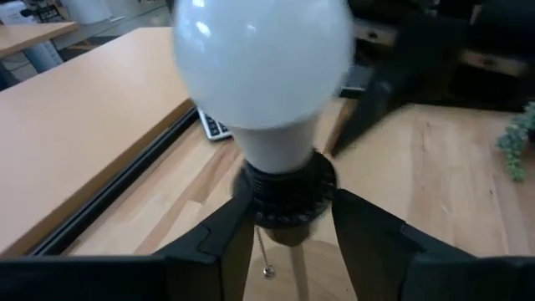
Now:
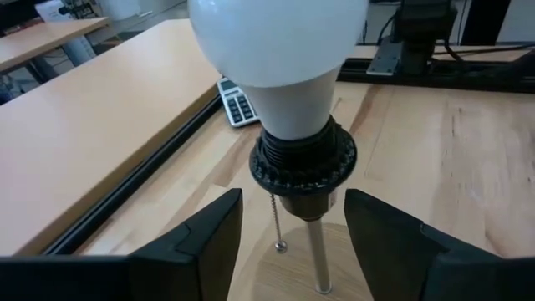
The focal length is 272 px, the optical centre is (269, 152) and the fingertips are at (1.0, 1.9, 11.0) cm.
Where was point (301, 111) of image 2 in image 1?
[286, 150]
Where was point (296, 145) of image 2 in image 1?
[280, 179]
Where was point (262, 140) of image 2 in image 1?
[246, 172]
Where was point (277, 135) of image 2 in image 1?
[261, 169]
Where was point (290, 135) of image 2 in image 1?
[274, 169]
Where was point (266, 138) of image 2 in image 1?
[249, 170]
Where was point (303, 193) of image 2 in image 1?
[287, 226]
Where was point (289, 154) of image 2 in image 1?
[274, 188]
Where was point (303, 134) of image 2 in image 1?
[287, 168]
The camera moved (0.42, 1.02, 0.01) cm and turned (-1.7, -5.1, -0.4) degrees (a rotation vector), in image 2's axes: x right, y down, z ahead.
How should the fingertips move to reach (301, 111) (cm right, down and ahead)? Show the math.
Same point in image 1: (286, 150)
Lens distortion: small
Corrected for the turn = (286, 150) rotated by (1.7, 5.1, 0.4) degrees = (311, 142)
Disparity in y = 142 - 111 = 31 px
Pixels from centre = 142 - 152 = -10 px
Depth = (focal length * move down - pixels from centre * move ahead) / disparity = (272 * 1.02 - (-10) * 0.01) / 31 = (277.44 - (-0.1)) / 31 = 277.54 / 31 = 9.0 cm
Right of the camera = (x - centre x) * depth / focal length = (301 - 269) * 9.0 / 272 = 1.1 cm
Down from the camera = (y - centre y) * depth / focal length = (111 - 152) * 9.0 / 272 = -1.4 cm
From the fingertips = (right, down, depth) - fingertips = (1.1, -1.4, 9.0) - (1.0, 1.9, 11.0) = (0.1, -3.3, -2.0) cm
Is that point where the fingertips would close? no
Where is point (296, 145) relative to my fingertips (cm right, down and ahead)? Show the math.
Same point in image 1: (280, 179)
Lens distortion: small
Corrected for the turn = (280, 179) rotated by (1.7, 5.1, 0.4) degrees = (304, 171)
Disparity in y = 171 - 145 = 26 px
Pixels from centre = 171 - 152 = 19 px
Depth = (focal length * move down - pixels from centre * move ahead) / disparity = (272 * 1.02 - 19 * 0.01) / 26 = (277.44 - 0.19) / 26 = 277.25 / 26 = 10.7 cm
Right of the camera = (x - centre x) * depth / focal length = (296 - 269) * 10.7 / 272 = 1.1 cm
Down from the camera = (y - centre y) * depth / focal length = (145 - 152) * 10.7 / 272 = -0.3 cm
From the fingertips = (right, down, depth) - fingertips = (1.1, -0.3, 10.7) - (1.0, 1.9, 11.0) = (0.1, -2.2, -0.3) cm
Is that point where the fingertips would close? no
